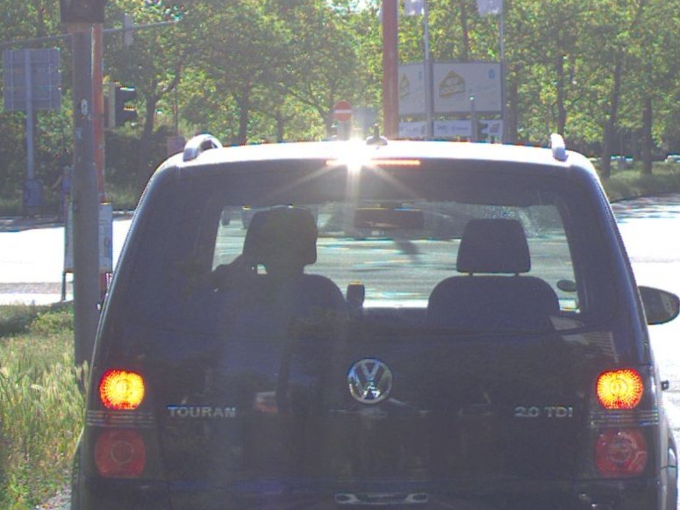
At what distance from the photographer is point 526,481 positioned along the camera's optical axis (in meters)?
7.98

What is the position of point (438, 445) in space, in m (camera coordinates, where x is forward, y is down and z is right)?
(8.08, 0.51, 0.26)

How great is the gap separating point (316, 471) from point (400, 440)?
239 millimetres

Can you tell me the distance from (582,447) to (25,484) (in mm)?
5609

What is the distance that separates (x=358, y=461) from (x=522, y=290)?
0.63 metres

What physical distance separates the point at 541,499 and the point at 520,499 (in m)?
0.06

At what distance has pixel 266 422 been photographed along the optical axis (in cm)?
803

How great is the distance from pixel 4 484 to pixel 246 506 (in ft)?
17.1

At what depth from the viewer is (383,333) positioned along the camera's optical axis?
9931mm

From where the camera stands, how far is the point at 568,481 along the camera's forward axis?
8.04m

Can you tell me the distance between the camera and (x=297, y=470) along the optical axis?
25.3 ft

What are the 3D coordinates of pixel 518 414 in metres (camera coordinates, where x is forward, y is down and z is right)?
(7.91, 0.42, 0.47)

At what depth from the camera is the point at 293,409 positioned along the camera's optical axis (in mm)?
8028

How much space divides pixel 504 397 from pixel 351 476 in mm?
464

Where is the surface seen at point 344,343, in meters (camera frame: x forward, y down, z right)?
(9.77, 0.29, 0.02)

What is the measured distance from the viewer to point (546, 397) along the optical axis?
26.2 ft

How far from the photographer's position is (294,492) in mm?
8012

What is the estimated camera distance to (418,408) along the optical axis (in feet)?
26.2
